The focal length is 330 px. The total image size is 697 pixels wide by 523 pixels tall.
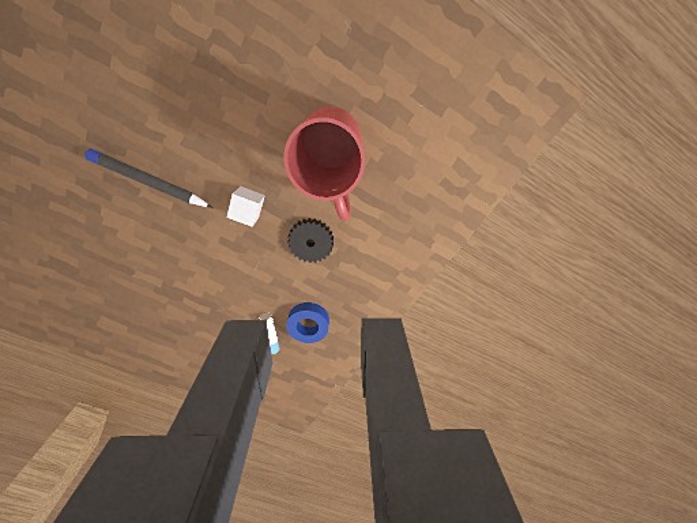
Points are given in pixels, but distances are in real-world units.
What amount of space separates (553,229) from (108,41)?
1556mm

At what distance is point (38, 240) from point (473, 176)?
54.7 cm

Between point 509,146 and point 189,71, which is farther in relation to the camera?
point 509,146

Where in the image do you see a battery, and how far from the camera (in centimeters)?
(271, 331), 47.1 centimeters

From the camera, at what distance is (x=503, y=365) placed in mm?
1803

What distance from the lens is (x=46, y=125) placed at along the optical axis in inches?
13.83

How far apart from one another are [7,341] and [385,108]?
2397mm

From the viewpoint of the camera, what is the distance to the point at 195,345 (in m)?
0.506

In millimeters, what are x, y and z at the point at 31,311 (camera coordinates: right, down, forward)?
(-461, 72, 475)

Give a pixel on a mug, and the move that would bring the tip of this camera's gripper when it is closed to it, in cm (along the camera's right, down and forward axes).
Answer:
[327, 157], offset (-1.2, -14.3, 25.0)

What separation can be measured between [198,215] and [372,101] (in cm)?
24.5

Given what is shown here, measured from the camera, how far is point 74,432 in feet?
6.064

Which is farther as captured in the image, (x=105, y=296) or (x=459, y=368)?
(x=459, y=368)

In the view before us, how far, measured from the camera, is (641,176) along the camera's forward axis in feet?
4.221

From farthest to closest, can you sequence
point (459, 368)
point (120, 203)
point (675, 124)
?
point (459, 368) > point (675, 124) > point (120, 203)

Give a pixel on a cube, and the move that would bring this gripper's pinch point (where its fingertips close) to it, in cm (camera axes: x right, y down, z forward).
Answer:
(245, 206), offset (-10.3, -8.9, 25.1)

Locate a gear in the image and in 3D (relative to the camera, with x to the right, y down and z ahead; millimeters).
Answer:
(311, 233), at (-46, -34, 398)

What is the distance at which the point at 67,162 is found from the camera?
0.370m

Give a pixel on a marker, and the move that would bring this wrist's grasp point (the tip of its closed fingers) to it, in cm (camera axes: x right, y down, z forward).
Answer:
[143,177], offset (-21.8, -12.1, 25.4)

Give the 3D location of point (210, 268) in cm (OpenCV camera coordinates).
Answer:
(-18.6, 1.0, 43.8)

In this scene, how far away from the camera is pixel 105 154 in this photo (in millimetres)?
365

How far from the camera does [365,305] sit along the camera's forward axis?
466 millimetres
